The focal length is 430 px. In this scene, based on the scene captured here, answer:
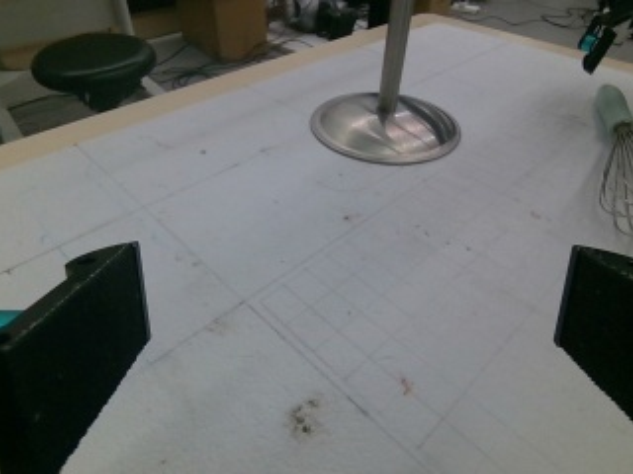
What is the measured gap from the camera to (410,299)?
0.27 meters

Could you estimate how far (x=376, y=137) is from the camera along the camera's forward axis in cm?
41.0

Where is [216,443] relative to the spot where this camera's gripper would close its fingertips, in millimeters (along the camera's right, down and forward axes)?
(-55, 90, 88)

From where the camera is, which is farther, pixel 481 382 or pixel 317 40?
pixel 317 40

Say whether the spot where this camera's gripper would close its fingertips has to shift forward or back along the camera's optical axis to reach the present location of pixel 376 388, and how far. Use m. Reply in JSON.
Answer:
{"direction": "forward", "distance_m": 0.111}

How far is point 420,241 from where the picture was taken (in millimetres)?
309

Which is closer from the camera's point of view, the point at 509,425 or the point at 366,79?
the point at 509,425

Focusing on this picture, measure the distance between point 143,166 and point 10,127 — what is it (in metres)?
1.53

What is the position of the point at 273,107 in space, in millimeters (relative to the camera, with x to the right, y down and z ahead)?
(-46, -140, 463)

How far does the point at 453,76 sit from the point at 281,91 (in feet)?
0.72

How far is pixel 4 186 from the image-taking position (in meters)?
0.34

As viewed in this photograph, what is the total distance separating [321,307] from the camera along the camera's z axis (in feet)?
0.86

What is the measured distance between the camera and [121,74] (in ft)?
3.59

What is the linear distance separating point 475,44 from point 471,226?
0.43m

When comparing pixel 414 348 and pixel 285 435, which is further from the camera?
pixel 414 348

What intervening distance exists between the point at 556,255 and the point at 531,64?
38.7 centimetres

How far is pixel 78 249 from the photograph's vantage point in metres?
0.29

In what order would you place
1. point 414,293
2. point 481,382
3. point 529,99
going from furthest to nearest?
point 529,99 → point 414,293 → point 481,382

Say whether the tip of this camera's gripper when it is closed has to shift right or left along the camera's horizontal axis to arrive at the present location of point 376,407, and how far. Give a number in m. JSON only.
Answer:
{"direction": "right", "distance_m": 0.023}

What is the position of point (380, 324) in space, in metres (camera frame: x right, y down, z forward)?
(0.038, 0.052, 0.255)

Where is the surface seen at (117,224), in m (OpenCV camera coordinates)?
(-0.147, -0.009, 0.314)

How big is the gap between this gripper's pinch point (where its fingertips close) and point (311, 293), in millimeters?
160

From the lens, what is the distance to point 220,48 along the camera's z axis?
219.0 centimetres

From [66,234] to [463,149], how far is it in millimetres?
345

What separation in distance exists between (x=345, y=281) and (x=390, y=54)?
0.22 m

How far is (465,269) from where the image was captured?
0.29 meters

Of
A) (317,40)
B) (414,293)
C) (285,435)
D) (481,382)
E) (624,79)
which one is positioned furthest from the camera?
(317,40)
